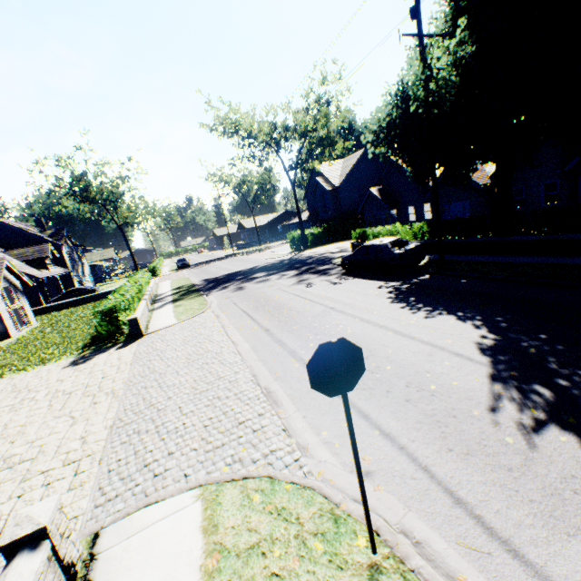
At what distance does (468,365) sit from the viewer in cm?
577

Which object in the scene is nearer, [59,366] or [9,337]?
[59,366]

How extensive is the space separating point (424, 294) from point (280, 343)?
5.56 m

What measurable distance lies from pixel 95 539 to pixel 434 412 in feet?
16.7

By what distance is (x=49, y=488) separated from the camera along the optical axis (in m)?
4.94

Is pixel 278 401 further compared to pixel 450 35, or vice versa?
pixel 450 35

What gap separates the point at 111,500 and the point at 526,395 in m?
6.68

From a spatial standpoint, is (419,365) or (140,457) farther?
(419,365)

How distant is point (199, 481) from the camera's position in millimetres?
4281

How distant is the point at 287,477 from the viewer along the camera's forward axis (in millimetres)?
4031

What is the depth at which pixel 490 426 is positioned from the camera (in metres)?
4.25

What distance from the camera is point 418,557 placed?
111 inches

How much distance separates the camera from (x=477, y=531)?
9.91ft

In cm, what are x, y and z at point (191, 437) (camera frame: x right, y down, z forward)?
(-184, 271, 538)

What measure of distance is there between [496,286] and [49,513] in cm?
1189

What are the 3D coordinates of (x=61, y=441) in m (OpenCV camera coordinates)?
(-4.93, 3.25, 6.25)

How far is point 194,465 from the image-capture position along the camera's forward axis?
184 inches

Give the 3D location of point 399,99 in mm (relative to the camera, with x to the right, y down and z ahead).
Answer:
(5678, -9919, 15078)

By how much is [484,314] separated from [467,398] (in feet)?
12.8

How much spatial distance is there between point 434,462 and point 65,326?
74.4 feet

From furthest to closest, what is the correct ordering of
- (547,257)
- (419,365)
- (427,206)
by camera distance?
(427,206) > (547,257) > (419,365)

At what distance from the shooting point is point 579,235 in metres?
10.7

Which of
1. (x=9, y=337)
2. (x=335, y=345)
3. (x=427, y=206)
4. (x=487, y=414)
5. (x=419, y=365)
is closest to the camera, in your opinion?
(x=335, y=345)
